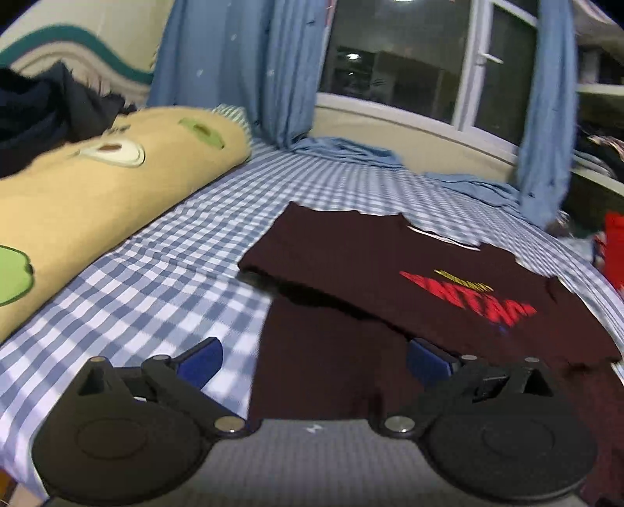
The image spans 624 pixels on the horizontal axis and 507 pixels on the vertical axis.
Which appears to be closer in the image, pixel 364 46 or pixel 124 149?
pixel 124 149

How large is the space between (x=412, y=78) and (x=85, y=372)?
5.513 ft

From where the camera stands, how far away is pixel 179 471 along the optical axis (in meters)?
0.040

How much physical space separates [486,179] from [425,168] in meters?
0.325

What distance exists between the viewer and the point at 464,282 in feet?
1.327

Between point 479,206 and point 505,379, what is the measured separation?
1138 mm

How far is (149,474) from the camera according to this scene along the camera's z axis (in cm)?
3.8

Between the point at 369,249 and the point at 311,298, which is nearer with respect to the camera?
the point at 311,298

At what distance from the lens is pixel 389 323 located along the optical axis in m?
0.252

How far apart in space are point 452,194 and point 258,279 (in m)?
1.032

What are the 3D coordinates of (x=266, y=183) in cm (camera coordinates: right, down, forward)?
(-12.3, -22.0, 71.3)

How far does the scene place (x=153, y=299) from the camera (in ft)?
0.893

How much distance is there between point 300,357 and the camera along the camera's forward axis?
0.226m

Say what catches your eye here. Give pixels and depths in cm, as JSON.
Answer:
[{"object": "bed", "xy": [148, 281], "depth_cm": 29.5}, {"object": "avocado-print bolster", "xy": [98, 187], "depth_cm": 32.1}]

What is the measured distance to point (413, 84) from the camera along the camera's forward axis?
49.32 inches

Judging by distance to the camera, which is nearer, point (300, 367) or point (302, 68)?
point (300, 367)

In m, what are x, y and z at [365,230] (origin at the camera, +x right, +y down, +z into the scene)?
(0.088, -0.067, 0.498)

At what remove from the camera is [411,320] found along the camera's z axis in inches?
10.45
